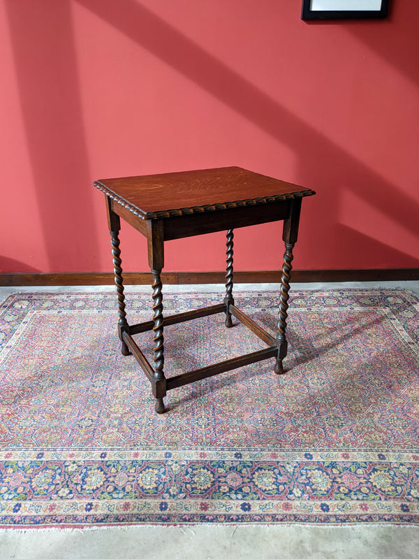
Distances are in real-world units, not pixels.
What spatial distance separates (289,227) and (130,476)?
135cm

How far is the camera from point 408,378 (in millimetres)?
2391

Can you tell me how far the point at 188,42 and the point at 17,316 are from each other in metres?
2.24

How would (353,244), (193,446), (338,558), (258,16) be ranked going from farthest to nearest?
(353,244) > (258,16) > (193,446) > (338,558)

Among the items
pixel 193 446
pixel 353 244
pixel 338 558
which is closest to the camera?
pixel 338 558

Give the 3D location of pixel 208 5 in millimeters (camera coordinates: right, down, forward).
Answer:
(-7, -1826, 2848)

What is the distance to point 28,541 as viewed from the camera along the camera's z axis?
5.00ft

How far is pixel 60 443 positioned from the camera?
76.4 inches

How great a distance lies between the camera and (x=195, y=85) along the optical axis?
9.92 ft

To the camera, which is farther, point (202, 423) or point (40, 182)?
point (40, 182)

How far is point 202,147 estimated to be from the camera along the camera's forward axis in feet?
10.4

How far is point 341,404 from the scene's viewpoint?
2189mm

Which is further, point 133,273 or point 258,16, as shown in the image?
point 133,273

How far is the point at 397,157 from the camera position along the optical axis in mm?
3246

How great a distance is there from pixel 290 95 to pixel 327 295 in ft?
4.94

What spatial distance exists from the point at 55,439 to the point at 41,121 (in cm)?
222

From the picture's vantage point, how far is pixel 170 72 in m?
2.98

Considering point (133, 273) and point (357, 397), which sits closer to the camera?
point (357, 397)

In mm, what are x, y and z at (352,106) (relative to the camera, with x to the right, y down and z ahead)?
(1040, -1259, 3113)

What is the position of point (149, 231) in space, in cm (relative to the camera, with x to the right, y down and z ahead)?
(-25, -20, 178)

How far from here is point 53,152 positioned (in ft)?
10.3

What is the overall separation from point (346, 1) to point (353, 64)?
15.5 inches

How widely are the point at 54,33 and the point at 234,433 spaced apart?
9.10 ft
